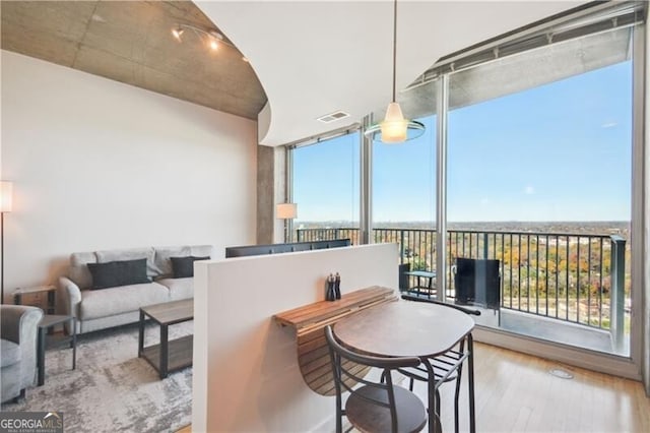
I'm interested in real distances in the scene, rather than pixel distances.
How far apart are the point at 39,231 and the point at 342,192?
4.21 meters

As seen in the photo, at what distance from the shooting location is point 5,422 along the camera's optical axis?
192cm

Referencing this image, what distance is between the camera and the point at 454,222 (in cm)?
362

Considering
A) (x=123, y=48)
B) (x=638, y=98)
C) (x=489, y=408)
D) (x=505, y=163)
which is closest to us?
(x=489, y=408)

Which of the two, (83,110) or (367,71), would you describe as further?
(83,110)

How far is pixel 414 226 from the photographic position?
13.5ft

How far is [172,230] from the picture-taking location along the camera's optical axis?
16.3ft

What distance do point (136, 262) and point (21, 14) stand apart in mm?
3133

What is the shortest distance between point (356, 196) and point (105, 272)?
364 centimetres

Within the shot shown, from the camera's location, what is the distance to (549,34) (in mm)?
2883

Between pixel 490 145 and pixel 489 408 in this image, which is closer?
pixel 489 408

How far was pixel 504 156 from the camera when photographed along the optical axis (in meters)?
3.37

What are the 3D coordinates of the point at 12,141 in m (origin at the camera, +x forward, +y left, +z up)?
(3.62, 3.81, 0.91)

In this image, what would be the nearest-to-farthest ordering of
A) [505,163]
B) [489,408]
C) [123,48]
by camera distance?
1. [489,408]
2. [505,163]
3. [123,48]

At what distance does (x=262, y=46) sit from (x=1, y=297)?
4.12 metres

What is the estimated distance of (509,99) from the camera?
3.36m

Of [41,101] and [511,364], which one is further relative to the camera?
[41,101]

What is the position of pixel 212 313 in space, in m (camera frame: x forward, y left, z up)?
(1.40, 0.53, -0.46)

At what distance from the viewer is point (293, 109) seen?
13.4 feet

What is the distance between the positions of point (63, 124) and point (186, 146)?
161cm

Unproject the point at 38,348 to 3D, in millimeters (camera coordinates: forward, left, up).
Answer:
(2434, 2353, -1079)

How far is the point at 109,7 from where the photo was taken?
3438 mm

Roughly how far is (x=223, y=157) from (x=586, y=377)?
5.79m
